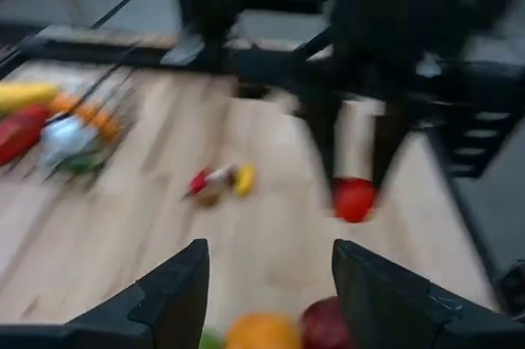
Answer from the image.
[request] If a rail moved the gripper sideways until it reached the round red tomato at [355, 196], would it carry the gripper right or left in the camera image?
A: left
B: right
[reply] B
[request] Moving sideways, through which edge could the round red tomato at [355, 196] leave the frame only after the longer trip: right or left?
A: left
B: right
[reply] A
